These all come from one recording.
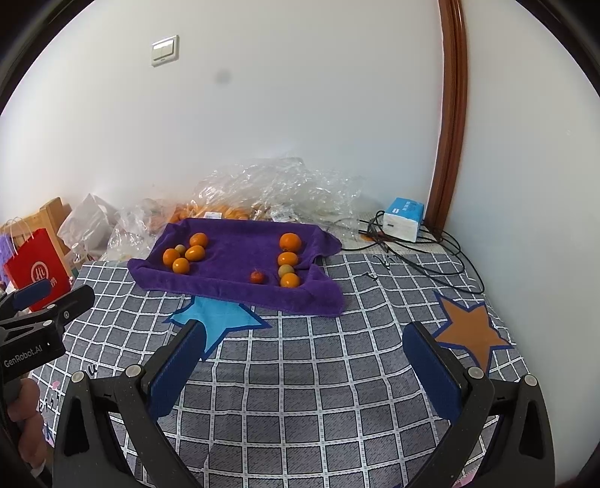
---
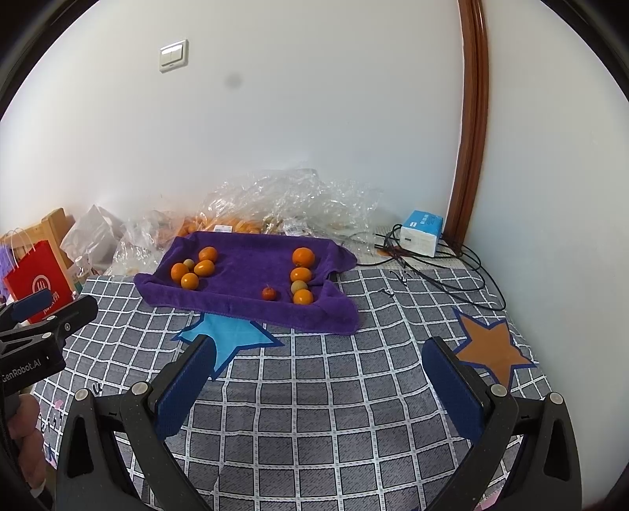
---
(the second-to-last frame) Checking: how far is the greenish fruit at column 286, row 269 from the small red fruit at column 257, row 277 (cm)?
5.0
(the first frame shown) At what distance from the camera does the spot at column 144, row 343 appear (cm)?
27.1
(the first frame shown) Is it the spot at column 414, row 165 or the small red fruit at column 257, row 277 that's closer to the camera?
small red fruit at column 257, row 277
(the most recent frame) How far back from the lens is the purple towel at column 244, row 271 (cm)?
45.5
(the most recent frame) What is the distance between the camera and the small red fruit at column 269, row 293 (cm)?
38.3
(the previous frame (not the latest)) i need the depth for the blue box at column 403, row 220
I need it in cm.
50.2
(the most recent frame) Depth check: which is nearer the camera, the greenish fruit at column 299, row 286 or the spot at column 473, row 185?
greenish fruit at column 299, row 286
